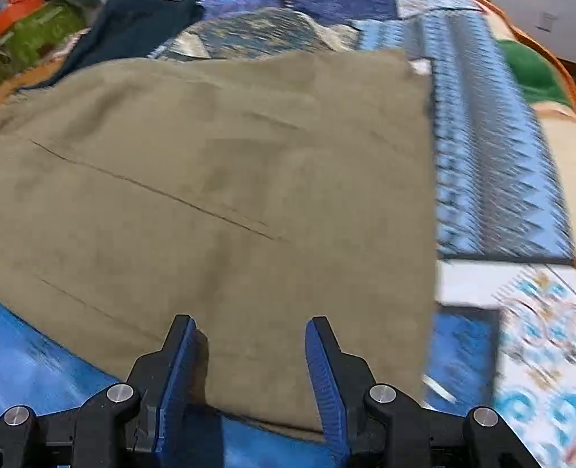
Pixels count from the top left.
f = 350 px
<question>How far back from the lens is the pants at x=203, y=207? Roughly is fine. Tell me briefly.</question>
<answer>Estimated at 16 cm.</answer>
<question>How far back from the lens is the spot at pixel x=266, y=442? Roughly is fine. Tell me briefly.</question>
<answer>Estimated at 10 cm.</answer>
<question>How far back from the lens is the spot at pixel x=87, y=211? Roughly is fine. Tell me briefly.</question>
<answer>Estimated at 14 cm.</answer>
